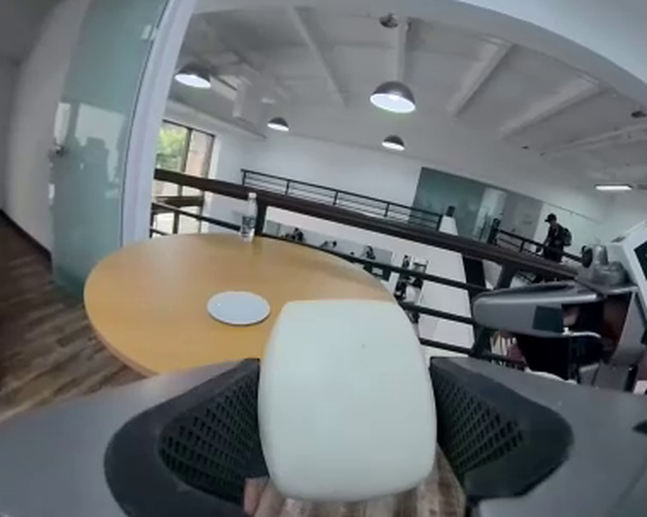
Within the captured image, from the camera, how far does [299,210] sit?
1.28m

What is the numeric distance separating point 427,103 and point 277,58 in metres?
3.61

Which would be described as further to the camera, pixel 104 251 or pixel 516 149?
pixel 516 149

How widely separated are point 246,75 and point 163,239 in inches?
170.17

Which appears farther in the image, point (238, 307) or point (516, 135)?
point (516, 135)

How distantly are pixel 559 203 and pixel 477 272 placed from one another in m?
3.35

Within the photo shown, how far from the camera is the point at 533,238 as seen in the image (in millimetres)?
5886

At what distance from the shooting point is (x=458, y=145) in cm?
572.8

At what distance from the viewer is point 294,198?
1277 millimetres

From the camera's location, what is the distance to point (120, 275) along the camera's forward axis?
2.052ft

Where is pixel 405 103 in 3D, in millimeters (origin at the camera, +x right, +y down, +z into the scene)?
(887, -1697, 2427)

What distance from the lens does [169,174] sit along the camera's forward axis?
1.42 metres

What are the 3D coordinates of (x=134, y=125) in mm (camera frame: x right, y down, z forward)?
(-1024, -682, 1101)

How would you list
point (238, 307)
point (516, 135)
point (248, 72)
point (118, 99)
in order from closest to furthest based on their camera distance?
1. point (238, 307)
2. point (118, 99)
3. point (248, 72)
4. point (516, 135)

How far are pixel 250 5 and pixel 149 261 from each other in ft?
5.48

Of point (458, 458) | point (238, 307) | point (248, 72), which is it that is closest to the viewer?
point (458, 458)

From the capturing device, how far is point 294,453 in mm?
67

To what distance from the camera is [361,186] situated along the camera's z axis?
651.3cm

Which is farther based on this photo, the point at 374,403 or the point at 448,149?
the point at 448,149

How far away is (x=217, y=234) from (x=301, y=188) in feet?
19.15

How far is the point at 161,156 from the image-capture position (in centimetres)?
488.5

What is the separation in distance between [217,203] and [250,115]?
9.565 feet

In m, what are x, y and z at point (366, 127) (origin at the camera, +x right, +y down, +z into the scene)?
(1.082, -3.400, 6.065)
